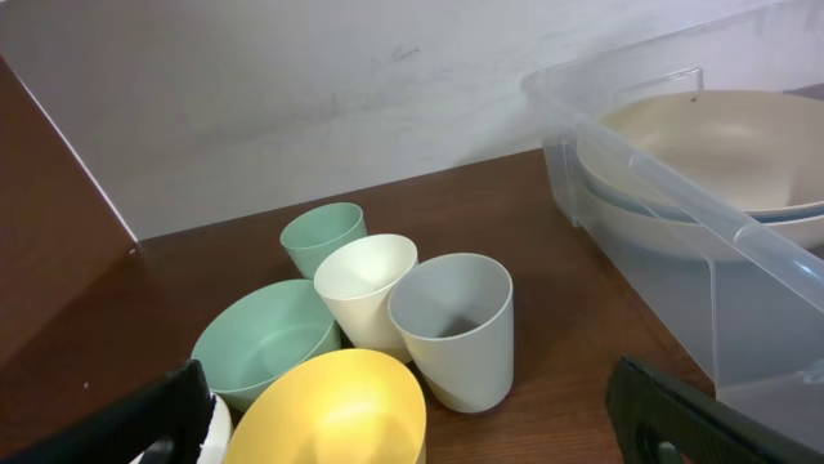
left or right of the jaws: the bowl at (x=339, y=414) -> Pretty sure it's left.
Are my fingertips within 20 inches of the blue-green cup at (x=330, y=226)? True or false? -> true
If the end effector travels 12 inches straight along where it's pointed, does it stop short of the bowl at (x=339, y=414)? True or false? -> false
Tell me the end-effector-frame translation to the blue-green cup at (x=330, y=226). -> Move the gripper 3.2 inches to the left, 4.0 inches down and 11.8 inches forward.
